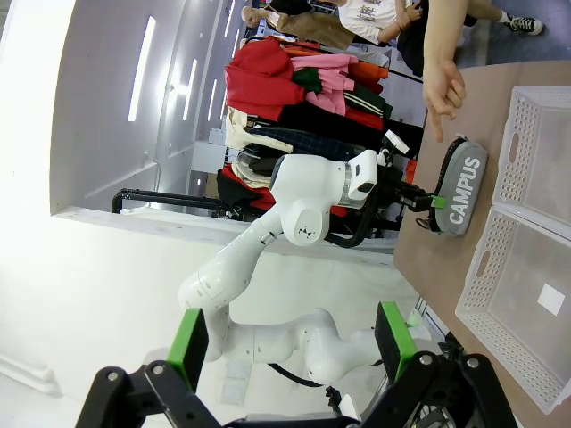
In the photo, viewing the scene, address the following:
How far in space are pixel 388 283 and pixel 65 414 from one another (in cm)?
286.6

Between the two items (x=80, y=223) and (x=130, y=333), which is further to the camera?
(x=130, y=333)

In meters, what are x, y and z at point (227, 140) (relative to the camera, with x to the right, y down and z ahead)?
(-0.374, -0.491, 1.920)

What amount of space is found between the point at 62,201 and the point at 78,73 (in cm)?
86.6

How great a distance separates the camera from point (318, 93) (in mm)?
1633

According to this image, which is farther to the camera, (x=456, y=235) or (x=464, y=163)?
(x=456, y=235)

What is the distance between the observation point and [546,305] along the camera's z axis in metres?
0.381

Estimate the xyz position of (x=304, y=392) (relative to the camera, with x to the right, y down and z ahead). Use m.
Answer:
(0.112, 1.237, 2.099)

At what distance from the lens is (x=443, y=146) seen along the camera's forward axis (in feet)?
2.425

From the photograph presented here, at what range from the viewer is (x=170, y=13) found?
2.959 metres

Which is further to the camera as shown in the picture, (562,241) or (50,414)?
(50,414)

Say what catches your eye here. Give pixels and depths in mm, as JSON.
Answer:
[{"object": "white basket", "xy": [519, 135], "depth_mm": 437}]

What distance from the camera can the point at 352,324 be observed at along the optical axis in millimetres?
2039

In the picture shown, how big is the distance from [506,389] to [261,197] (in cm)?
170.2

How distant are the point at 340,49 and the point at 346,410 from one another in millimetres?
2850

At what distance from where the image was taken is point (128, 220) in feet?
6.218

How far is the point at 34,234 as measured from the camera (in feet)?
5.489

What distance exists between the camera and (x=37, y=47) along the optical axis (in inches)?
52.89
